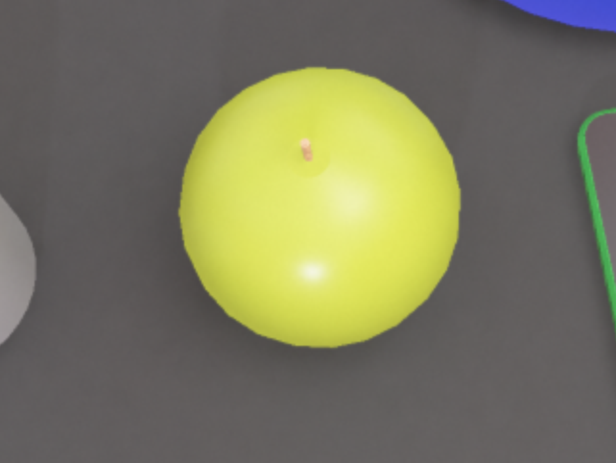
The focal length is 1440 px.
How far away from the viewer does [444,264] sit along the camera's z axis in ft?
1.38

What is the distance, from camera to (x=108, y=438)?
0.46 metres

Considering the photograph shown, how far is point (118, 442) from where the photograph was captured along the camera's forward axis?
45.6 centimetres

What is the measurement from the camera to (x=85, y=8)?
20.11 inches

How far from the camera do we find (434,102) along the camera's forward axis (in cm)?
48.6
